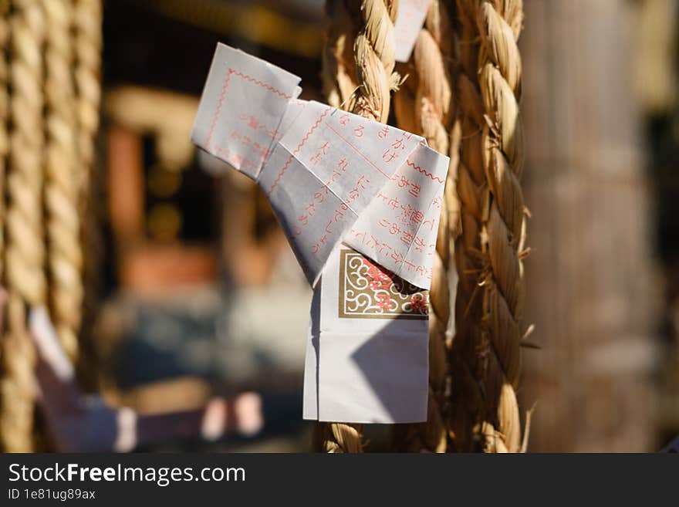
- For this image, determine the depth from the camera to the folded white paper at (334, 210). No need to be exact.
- Looks like 20 cm.
